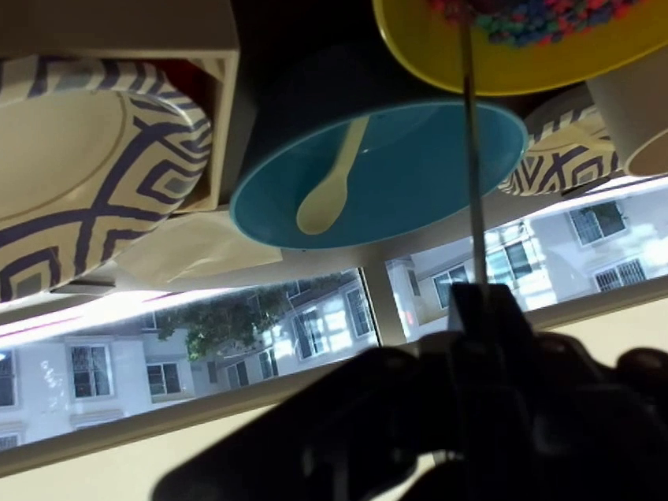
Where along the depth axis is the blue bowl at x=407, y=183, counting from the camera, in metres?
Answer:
0.407 m
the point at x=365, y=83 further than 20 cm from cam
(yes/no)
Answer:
yes
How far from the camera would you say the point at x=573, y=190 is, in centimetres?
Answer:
61.4 cm
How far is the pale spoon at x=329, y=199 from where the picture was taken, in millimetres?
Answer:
384 mm
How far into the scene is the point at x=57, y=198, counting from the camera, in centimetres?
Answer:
29.4 cm
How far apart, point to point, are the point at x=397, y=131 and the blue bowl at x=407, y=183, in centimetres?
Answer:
3.6 cm
